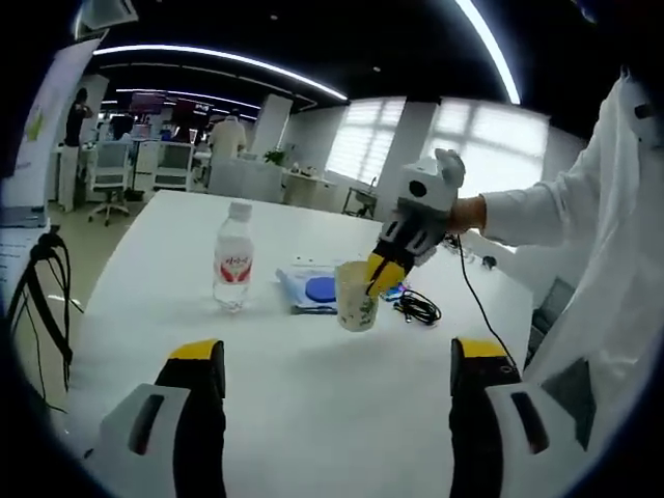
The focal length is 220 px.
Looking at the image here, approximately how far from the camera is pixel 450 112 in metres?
2.438

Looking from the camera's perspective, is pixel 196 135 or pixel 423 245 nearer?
pixel 423 245

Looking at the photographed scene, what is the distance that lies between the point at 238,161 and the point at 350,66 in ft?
11.625

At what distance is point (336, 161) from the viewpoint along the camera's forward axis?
445.1 cm

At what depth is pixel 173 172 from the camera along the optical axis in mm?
1797

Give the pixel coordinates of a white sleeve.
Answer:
[550, 208]

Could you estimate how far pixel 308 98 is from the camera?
4.845m

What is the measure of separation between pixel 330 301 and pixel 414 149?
3169mm

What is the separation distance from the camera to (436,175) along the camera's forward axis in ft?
0.722

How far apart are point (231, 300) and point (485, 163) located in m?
2.914

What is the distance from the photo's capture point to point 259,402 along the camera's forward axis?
7.58 inches

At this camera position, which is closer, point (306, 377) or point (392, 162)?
point (306, 377)

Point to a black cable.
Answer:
(417, 306)

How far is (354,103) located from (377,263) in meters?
5.037

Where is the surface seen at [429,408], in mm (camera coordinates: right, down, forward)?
(134, 238, 237)

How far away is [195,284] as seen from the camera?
0.332 metres

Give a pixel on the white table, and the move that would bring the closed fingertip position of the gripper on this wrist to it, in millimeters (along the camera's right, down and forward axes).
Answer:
(311, 394), offset (-30, 133, 103)

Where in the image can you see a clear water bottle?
(234, 266)

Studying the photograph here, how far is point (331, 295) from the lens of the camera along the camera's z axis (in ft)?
1.454

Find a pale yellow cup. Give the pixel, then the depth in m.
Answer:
(356, 300), 0.254 m

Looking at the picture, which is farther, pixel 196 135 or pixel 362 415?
pixel 196 135

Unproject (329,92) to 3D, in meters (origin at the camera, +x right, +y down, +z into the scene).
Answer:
(-0.186, -3.348, 3.897)
